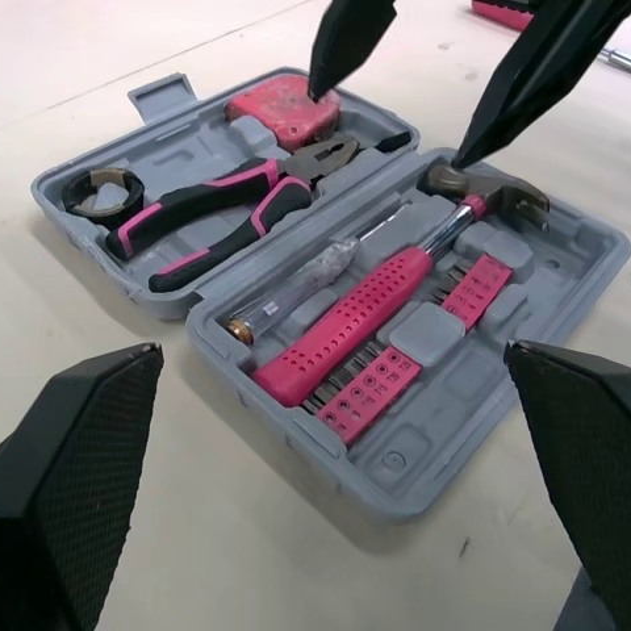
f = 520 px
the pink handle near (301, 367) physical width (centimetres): 1.9
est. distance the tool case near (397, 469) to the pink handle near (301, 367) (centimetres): 5.1
